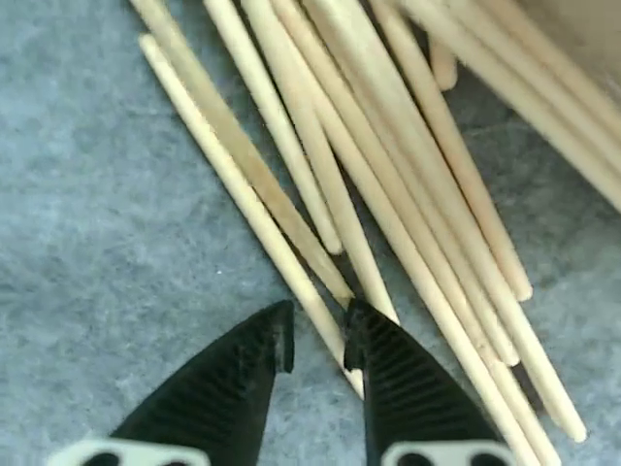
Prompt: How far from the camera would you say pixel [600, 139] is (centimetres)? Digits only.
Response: 10.9

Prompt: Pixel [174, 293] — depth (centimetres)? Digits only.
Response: 12.4

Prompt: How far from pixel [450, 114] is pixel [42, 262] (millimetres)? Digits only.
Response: 116

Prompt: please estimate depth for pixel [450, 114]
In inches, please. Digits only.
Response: 4.3

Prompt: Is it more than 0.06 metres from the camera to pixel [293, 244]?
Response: yes

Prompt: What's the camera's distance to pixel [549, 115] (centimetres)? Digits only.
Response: 10.8

